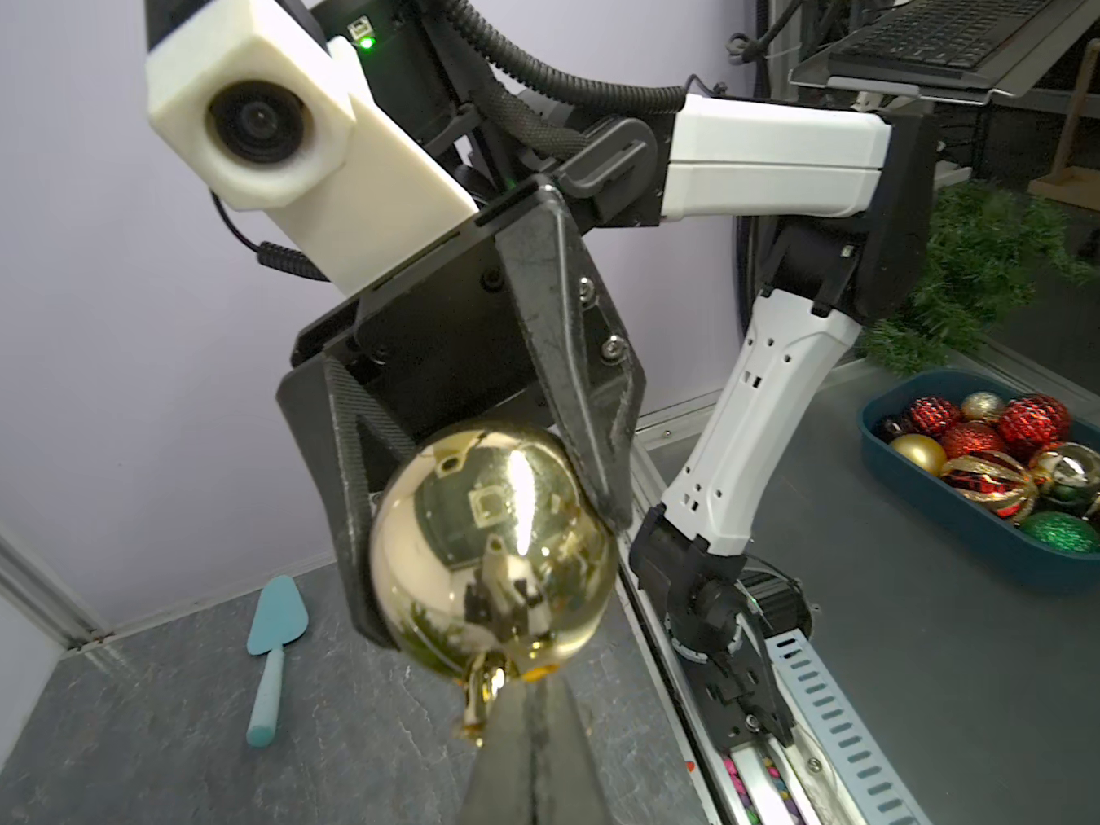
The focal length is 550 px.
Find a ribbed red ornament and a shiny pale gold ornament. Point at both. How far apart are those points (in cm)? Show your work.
Ribbed red ornament: pixel (1038, 422), depth ~ 53.2 cm
Shiny pale gold ornament: pixel (495, 547), depth ~ 10.1 cm
Difference in the image plane ~ 50.6 cm
Depth difference = 53.2 - 10.1 = 43.1 cm
Total distance = sqrt(difference in the image plane**2 + depth difference**2) = sqrt(50.6**2 + 43.1**2) = 66.5 cm
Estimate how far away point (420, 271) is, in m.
0.145
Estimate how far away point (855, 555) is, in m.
0.564
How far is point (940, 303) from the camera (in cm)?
69.6
